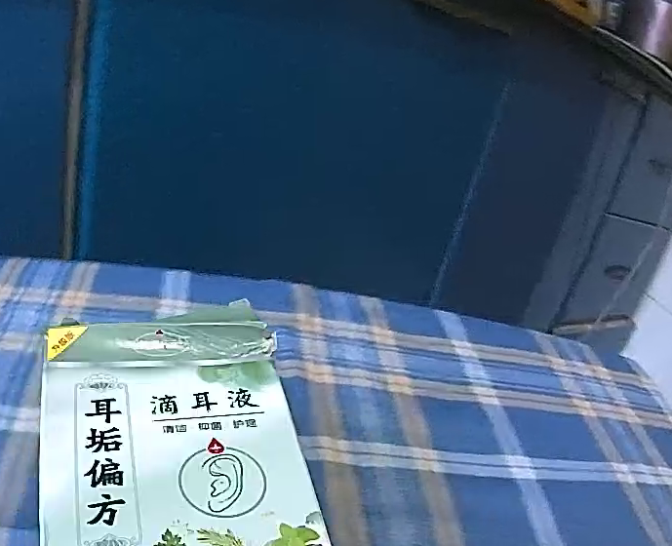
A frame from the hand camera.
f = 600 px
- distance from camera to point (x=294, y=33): 49.9 centimeters
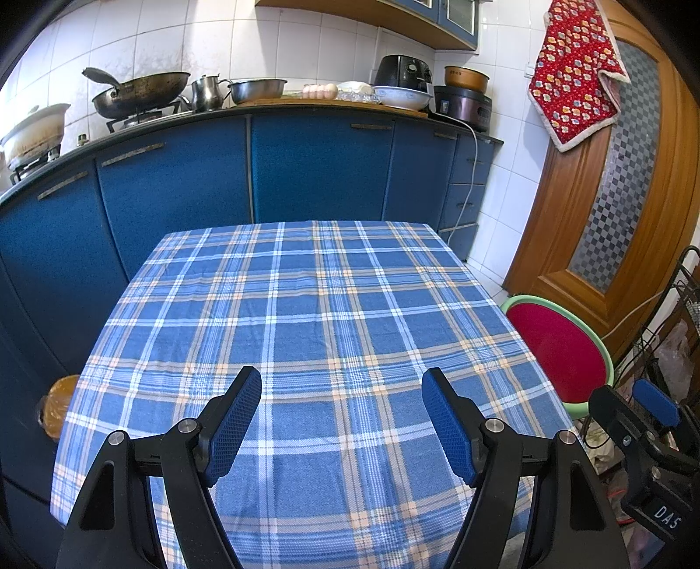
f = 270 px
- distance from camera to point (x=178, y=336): 27.2 centimeters
